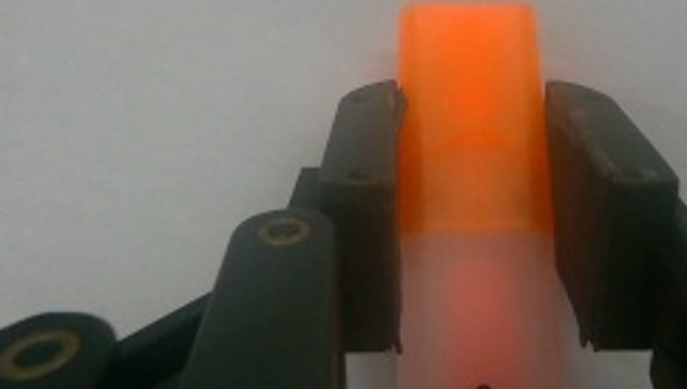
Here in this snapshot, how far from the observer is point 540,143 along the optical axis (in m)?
0.09

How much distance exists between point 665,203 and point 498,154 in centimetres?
2.3

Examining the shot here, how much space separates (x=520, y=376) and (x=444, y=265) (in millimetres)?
17

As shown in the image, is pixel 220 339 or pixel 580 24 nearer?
pixel 220 339

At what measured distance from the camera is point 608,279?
0.07 m

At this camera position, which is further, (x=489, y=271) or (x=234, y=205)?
(x=234, y=205)

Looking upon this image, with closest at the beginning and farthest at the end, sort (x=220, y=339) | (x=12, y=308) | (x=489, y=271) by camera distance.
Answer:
(x=220, y=339)
(x=489, y=271)
(x=12, y=308)

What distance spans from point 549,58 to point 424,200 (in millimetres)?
51

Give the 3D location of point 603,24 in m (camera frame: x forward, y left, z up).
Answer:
(0.116, -0.052, 0.034)

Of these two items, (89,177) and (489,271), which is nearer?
(489,271)

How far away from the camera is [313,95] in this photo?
11.8 cm

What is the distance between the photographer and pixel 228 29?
0.404 ft

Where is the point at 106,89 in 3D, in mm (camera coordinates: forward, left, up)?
(122, 44, 20)

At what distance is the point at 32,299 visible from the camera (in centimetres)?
11.3

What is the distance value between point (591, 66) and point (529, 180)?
0.144 feet

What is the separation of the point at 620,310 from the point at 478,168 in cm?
2.6

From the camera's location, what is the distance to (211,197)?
11.4cm

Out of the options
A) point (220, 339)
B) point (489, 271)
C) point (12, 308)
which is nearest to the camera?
point (220, 339)

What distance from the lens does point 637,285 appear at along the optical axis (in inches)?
2.85

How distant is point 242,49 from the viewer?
0.399 feet

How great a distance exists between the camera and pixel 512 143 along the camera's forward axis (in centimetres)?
8.4

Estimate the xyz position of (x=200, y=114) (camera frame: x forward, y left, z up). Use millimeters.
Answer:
(119, 26, 15)

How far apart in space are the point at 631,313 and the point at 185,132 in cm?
8.2
